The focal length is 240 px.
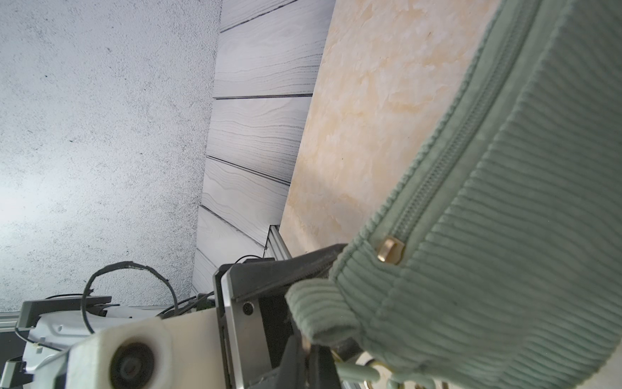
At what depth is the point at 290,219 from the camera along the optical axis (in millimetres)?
604

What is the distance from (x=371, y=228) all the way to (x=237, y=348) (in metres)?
0.097

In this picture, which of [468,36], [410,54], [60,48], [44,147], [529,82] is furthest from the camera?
[44,147]

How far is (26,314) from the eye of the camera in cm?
24.3

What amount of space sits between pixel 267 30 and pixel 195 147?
0.312 meters

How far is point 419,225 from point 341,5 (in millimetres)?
544

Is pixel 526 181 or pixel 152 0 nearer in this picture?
pixel 526 181

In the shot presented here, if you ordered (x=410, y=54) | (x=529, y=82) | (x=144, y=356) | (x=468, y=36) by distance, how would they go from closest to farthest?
(x=529, y=82) < (x=144, y=356) < (x=468, y=36) < (x=410, y=54)

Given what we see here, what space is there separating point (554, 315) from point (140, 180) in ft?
2.352

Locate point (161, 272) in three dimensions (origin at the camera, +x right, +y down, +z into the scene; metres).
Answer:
(-0.458, 0.223, 0.706)

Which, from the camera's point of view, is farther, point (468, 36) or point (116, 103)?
point (116, 103)

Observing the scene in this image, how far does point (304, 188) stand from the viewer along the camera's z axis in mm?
552

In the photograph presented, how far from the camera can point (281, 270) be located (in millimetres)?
131

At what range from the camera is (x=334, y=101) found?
1.567 feet

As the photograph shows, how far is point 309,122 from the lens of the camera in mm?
572

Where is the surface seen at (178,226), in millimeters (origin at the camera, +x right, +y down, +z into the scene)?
(-383, 88, 671)

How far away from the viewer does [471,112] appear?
8.0 cm

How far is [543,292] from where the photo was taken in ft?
0.287

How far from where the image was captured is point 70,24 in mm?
433

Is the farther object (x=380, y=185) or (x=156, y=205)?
(x=156, y=205)

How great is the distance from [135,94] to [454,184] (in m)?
0.642

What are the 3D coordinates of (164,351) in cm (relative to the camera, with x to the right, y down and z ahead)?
(-6.8, 6.8, 10.5)

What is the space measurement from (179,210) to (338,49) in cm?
54.9
